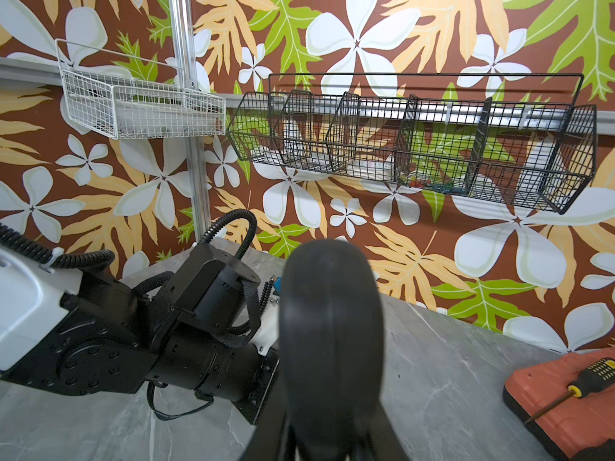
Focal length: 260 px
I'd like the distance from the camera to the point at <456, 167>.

0.485 m

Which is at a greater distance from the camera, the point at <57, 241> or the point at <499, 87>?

the point at <57, 241>

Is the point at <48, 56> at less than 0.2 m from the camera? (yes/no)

no

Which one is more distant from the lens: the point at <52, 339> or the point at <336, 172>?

the point at <336, 172>

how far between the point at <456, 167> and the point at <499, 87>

0.134 m

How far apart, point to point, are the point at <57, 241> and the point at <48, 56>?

0.331 m

